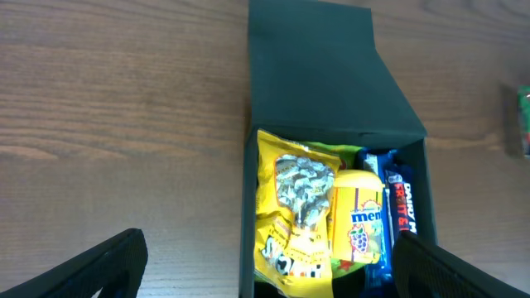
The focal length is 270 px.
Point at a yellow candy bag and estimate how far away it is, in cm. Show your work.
Pixel: (296, 170)
Edge pixels: (256, 213), (325, 215)
Size in the image = √((325 - 256)² + (215 - 213)²) = 69 px
Actual size ≈ 7.0 cm
Distance = focal length × actual size / size in the image = 270 × 7.0 / 69 = 27.4 cm
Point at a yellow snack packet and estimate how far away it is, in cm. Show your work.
Pixel: (354, 218)
Edge pixels: (353, 262), (357, 171)
Size in the image = √((357 - 353)² + (262 - 171)²) = 91 px
Actual size ≈ 9.2 cm
Distance = focal length × actual size / size in the image = 270 × 9.2 / 91 = 27.3 cm
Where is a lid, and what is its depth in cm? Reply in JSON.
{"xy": [325, 86], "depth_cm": 32.4}
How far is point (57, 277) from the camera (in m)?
0.060
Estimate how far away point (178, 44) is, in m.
0.363
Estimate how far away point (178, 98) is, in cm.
34.5
